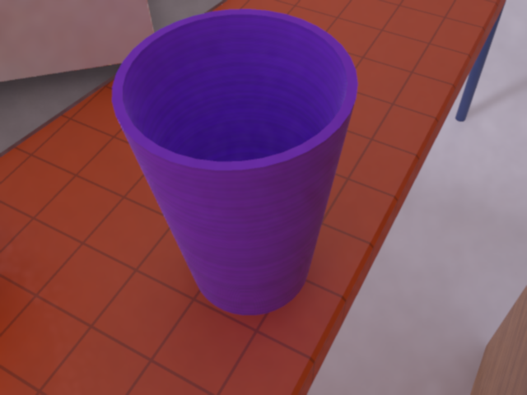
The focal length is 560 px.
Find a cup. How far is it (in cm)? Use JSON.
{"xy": [240, 114], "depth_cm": 21.6}
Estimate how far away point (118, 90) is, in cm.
16.5
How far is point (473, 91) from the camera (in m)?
1.424
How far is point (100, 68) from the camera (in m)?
0.330
